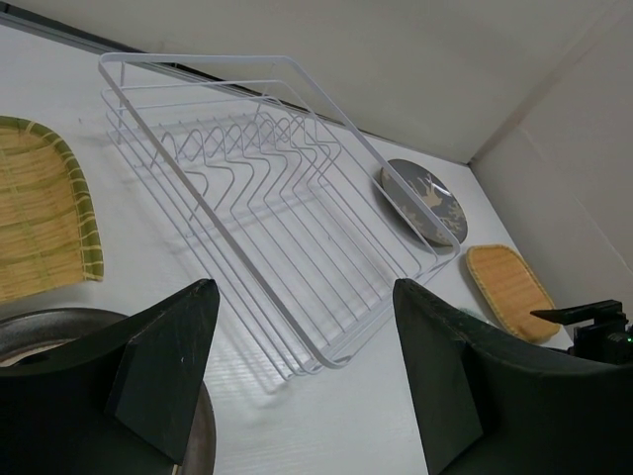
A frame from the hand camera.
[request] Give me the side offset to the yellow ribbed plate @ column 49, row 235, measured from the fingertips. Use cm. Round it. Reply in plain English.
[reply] Seen from the wrist camera, the yellow ribbed plate @ column 49, row 235 is offset from the fingertips by 24 cm to the left.
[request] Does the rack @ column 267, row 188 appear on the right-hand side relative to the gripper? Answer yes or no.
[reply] no
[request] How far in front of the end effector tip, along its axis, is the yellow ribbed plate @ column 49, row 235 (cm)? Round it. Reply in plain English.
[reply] Only counting the approach direction, the yellow ribbed plate @ column 49, row 235 is forward of the fingertip plane by 15 cm.
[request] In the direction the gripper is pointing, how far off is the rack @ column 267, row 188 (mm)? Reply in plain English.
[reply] The fingertips would draw even with the rack @ column 267, row 188 after a forward move of 347 mm.
